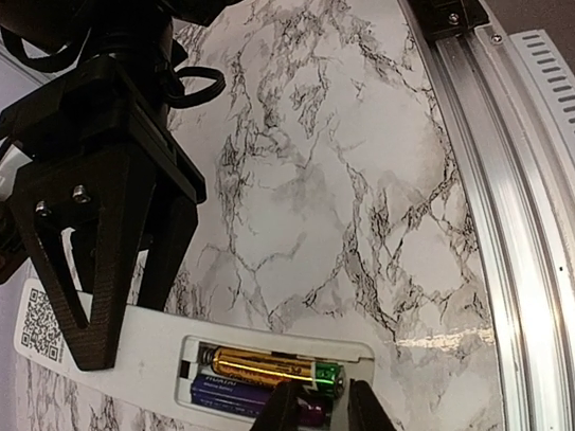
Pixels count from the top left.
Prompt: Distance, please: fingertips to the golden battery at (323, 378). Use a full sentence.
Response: Measured from the fingertips, the golden battery at (323, 378) is 0.3 inches away.

